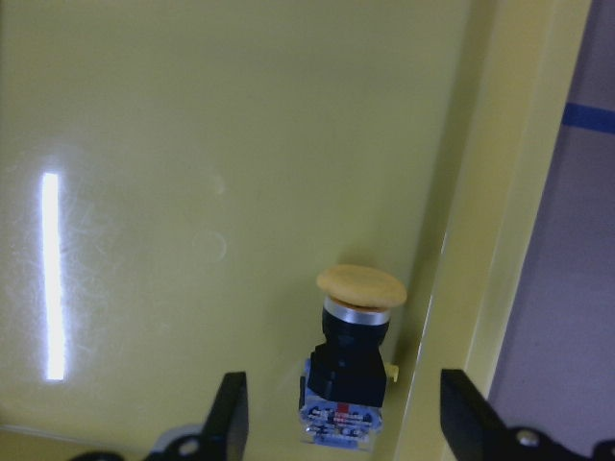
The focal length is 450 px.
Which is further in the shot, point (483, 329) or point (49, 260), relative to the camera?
point (49, 260)

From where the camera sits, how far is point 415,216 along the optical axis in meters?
0.205

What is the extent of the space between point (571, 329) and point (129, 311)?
0.704 feet

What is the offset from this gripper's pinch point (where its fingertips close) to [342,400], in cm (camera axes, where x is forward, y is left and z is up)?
(2.5, -0.2, -1.2)

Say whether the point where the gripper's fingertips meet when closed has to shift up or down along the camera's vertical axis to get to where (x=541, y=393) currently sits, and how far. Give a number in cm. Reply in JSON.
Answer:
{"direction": "down", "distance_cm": 2.4}

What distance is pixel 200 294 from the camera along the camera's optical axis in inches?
8.39

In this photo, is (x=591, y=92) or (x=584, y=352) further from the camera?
(x=584, y=352)

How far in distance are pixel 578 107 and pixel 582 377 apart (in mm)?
132

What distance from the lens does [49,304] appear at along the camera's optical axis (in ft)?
0.705

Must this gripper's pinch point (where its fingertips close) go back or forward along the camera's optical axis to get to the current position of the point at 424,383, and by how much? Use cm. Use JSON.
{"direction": "forward", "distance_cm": 5.0}

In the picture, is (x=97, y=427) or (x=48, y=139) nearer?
(x=48, y=139)

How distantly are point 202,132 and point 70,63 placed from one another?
0.064 metres

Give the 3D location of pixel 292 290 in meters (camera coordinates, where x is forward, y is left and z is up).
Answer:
(0.212, 0.008, -0.028)

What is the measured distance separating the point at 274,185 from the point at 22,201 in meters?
0.117

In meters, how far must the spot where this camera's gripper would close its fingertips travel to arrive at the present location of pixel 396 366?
0.065

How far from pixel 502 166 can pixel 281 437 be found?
0.166 meters

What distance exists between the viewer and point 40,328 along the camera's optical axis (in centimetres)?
21.7

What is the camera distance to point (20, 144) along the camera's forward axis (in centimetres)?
20.1

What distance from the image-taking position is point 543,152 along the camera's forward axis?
172 millimetres

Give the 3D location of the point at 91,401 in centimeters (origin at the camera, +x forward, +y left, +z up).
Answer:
(22.4, 10.9, -8.6)

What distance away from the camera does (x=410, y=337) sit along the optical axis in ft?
0.707

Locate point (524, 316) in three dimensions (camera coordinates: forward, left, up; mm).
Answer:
(216, -104, -42)

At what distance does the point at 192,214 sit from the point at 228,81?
6.2 centimetres

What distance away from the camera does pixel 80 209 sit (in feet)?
0.677

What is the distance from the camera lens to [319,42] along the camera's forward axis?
0.192m
